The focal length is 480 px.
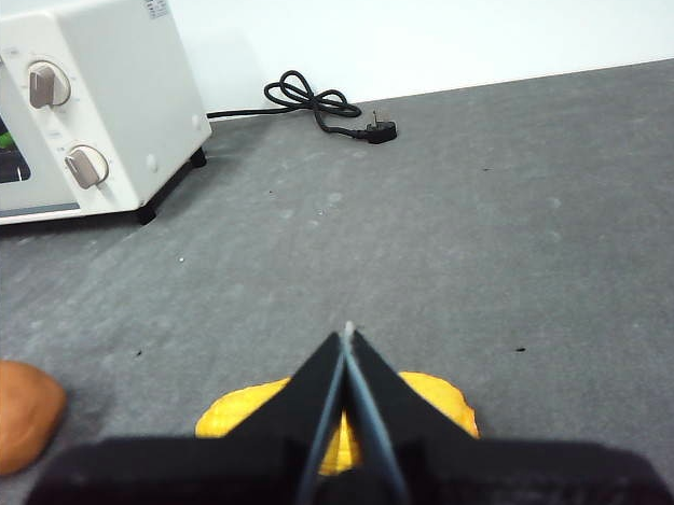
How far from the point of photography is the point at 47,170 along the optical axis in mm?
468

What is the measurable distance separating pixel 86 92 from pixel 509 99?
49.2 centimetres

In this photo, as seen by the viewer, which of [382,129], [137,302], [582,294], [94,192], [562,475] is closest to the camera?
[562,475]

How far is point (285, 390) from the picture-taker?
0.10m

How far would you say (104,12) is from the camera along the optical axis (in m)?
0.44

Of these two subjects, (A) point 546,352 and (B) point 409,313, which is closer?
(A) point 546,352

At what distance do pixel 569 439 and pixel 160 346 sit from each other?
0.844 ft

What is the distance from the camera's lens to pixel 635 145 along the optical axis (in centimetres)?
46.1

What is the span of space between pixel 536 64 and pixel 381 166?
32.5 centimetres

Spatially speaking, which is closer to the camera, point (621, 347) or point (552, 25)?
point (621, 347)

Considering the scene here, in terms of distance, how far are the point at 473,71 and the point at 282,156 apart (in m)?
0.32

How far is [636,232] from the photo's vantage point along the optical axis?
0.35 metres

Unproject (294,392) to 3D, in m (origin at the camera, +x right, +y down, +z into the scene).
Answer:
(-0.008, 0.027, 0.094)

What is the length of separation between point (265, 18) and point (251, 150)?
20.2 cm

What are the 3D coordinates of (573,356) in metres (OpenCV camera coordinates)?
(0.130, 0.058, 0.267)

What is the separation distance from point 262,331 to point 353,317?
0.205ft

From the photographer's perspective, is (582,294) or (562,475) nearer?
(562,475)

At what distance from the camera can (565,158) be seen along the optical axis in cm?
46.5

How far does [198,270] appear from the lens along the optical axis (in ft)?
1.35

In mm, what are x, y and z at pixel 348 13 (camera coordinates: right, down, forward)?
(17, -333, 675)

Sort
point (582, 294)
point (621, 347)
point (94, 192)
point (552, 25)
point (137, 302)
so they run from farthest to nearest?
point (552, 25) > point (94, 192) > point (137, 302) > point (582, 294) > point (621, 347)

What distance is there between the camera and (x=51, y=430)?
264 millimetres

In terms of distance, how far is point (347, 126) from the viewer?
25.93 inches
